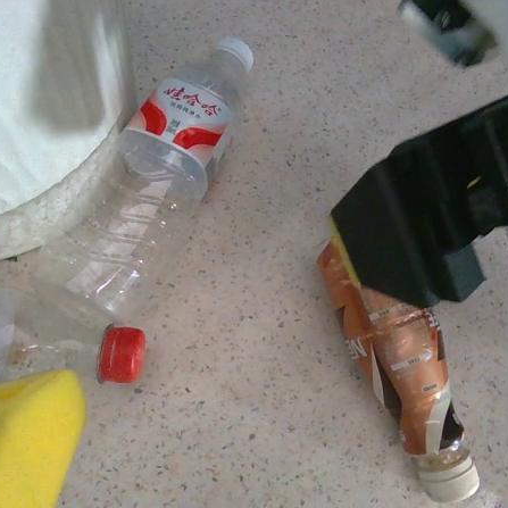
- the red cap width: 2.3 centimeters
